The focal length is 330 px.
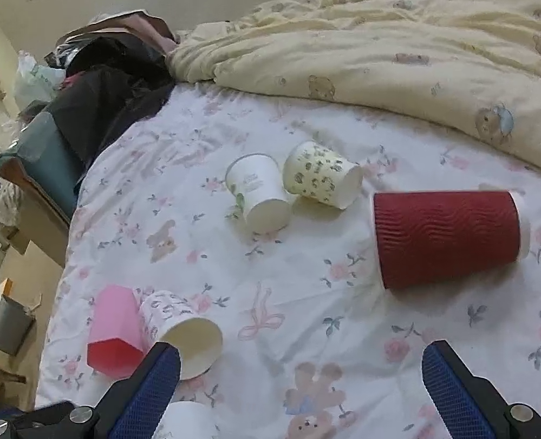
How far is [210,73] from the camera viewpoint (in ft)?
2.65

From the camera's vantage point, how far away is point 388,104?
0.43 m

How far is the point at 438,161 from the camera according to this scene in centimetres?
34.8

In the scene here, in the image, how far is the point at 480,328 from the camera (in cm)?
21.7

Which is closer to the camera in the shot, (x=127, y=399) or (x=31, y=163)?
(x=127, y=399)

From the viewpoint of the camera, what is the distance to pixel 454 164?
33.7 cm

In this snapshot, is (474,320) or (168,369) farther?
(474,320)

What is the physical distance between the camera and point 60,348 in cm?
36.5

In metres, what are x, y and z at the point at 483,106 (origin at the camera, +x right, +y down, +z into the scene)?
(0.243, -0.140, 0.316)

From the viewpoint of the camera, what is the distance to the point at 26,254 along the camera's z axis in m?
1.86

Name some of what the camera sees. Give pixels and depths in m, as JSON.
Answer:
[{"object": "yellow blanket", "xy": [504, 57], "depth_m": 0.375}, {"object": "flowery sheet", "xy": [504, 328], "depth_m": 0.205}, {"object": "patterned white cup", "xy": [182, 328], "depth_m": 0.271}, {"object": "pink cup", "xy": [114, 333], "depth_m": 0.296}, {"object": "red ribbed cup", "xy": [447, 238], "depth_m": 0.222}]

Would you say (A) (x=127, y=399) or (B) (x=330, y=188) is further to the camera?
(B) (x=330, y=188)

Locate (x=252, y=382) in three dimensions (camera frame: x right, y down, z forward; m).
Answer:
(-0.018, 0.144, 0.271)

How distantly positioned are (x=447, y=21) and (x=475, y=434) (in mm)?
714

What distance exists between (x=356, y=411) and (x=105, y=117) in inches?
38.38

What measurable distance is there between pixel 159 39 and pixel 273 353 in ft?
4.18

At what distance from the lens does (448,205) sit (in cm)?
23.0

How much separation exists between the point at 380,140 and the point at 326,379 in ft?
0.99
